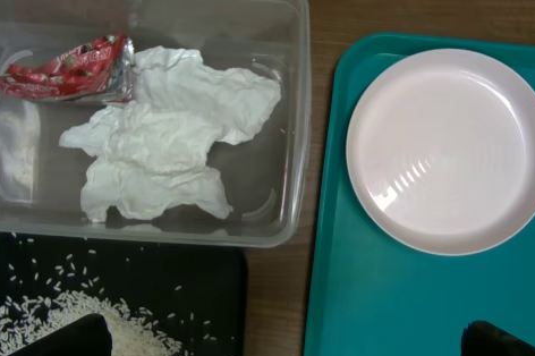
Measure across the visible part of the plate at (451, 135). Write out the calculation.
True size ~ 18.6 cm
Edges: (451, 49), (451, 254)
Size in the image = 254 - 49 = 205 px
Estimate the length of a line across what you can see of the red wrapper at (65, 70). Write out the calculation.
True size ~ 11.5 cm
Edges: (4, 74), (131, 67)
Size in the image = sqrt((131 - 4)**2 + (74 - 67)**2) = 127 px
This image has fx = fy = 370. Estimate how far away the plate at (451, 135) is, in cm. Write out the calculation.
Depth = focal length * true size / size in the image = 370 * 18.6 / 205 = 33.6 cm
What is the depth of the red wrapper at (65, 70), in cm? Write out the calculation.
Depth = focal length * true size / size in the image = 370 * 11.5 / 127 = 33.5 cm
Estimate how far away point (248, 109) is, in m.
0.33
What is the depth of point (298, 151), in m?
0.25
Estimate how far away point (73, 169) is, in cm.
34.9
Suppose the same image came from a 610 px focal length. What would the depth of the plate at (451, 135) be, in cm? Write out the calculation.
Depth = focal length * true size / size in the image = 610 * 18.6 / 205 = 55.3 cm
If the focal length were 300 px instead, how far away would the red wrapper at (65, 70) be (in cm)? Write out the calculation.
Depth = focal length * true size / size in the image = 300 * 11.5 / 127 = 27.2 cm
